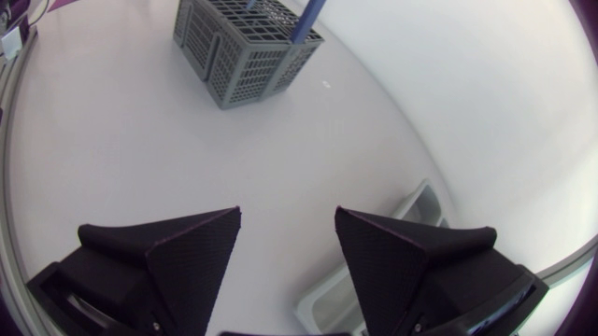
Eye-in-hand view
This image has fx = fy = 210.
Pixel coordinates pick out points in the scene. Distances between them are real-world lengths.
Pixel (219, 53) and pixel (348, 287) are 0.354 m apart.
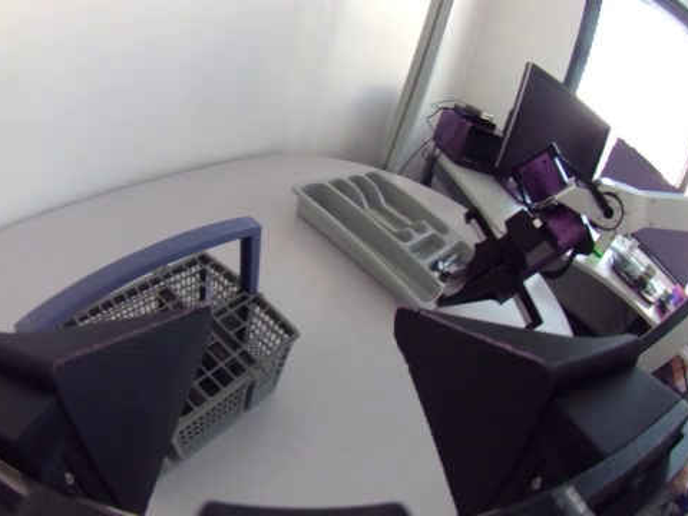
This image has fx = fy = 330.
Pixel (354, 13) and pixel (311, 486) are 1.109 m apart.
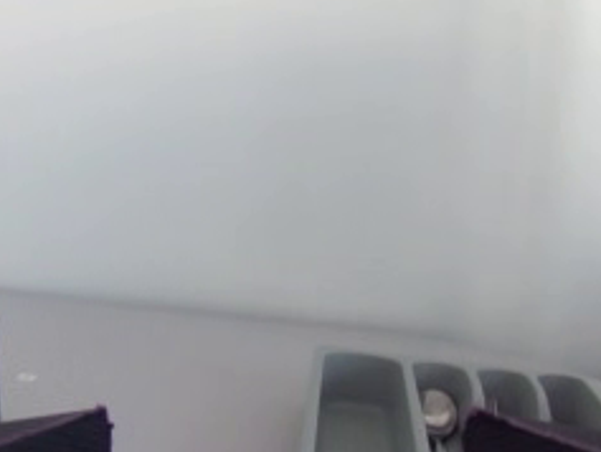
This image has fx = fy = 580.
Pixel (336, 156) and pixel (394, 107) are 0.106 m apart.
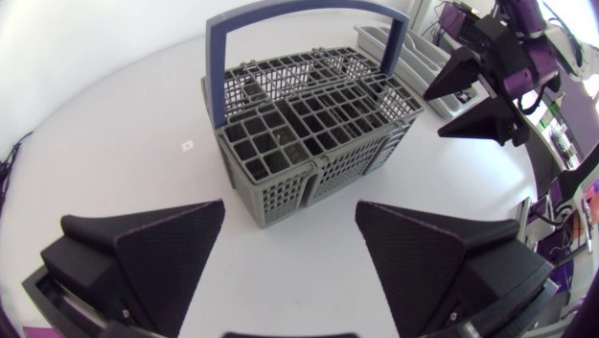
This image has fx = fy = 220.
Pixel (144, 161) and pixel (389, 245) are 0.337 m apart.
